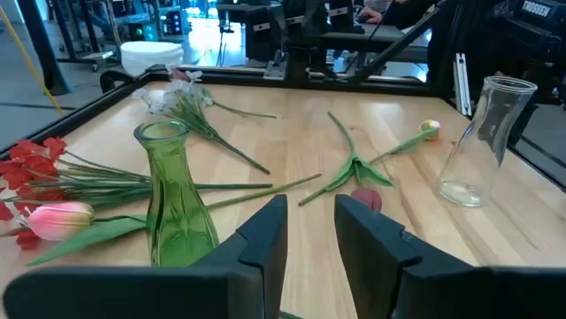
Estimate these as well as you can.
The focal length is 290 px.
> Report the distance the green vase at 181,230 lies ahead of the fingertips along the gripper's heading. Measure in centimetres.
Approx. 10 cm.
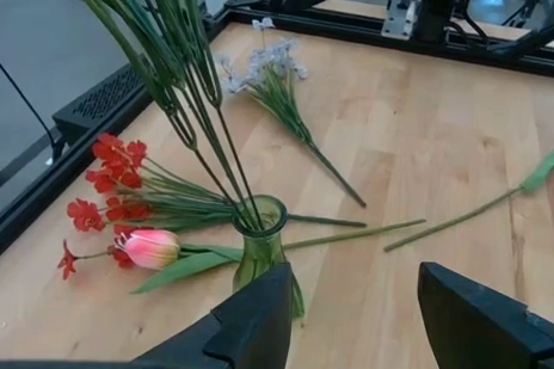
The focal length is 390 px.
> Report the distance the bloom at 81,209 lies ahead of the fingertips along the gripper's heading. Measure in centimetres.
Approx. 26 cm.
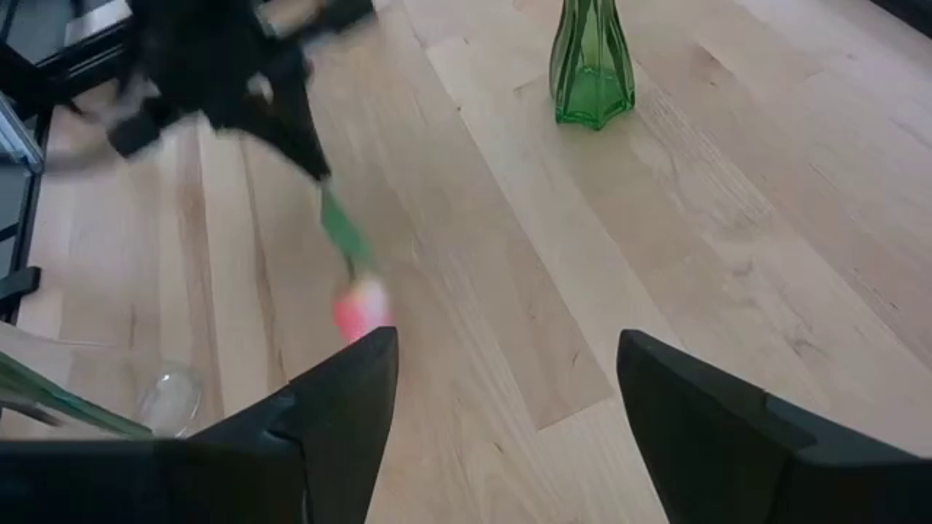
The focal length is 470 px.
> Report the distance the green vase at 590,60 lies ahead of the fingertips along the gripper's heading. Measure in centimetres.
Approx. 26 cm.
